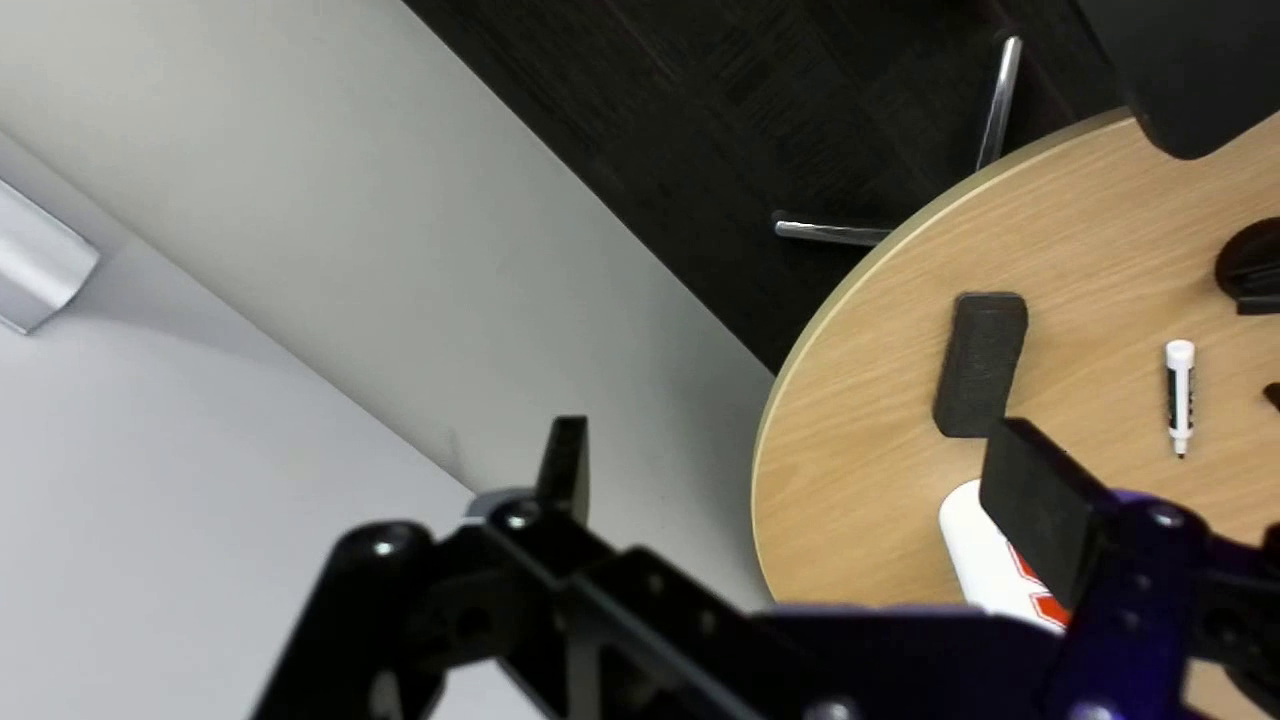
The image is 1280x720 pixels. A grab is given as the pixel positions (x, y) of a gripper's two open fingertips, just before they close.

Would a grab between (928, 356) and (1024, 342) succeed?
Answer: Yes

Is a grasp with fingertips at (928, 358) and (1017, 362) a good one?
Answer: Yes

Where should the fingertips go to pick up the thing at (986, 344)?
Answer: [[922, 353], [1031, 342]]

